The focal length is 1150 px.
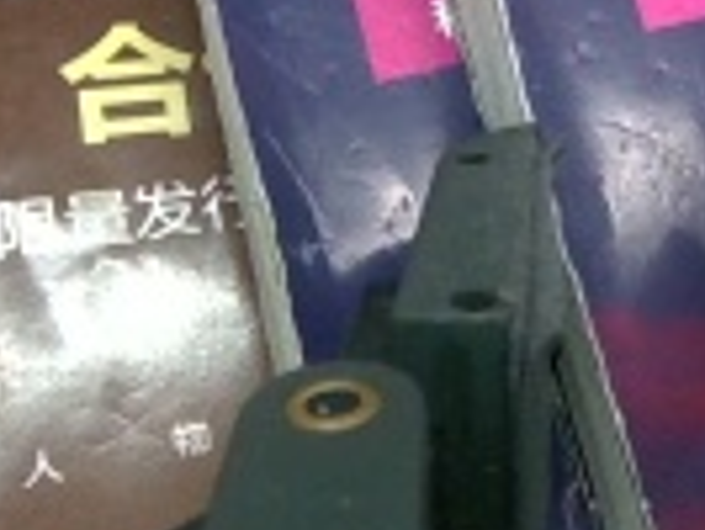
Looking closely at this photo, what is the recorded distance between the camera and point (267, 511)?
6.2 centimetres

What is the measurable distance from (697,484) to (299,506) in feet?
0.142

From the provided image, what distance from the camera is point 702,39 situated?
0.348ft

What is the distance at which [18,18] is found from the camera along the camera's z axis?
12.7 cm

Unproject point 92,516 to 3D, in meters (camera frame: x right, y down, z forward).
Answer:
(-0.022, 0.022, 0.113)

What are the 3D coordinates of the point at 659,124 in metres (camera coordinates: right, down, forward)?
(0.028, -0.013, 0.101)

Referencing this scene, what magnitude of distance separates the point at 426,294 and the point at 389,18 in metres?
0.035

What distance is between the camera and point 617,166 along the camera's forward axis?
0.098 m

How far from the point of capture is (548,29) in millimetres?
102

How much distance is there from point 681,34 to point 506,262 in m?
0.041

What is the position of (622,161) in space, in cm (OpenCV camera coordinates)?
(2.4, -0.9, 9.8)

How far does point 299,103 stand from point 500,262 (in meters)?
0.029

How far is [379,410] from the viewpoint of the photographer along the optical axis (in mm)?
68

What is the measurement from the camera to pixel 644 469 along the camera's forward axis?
0.302ft

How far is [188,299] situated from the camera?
0.392ft

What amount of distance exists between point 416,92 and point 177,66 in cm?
3.7

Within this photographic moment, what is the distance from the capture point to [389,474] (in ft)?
0.205

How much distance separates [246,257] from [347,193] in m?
0.026
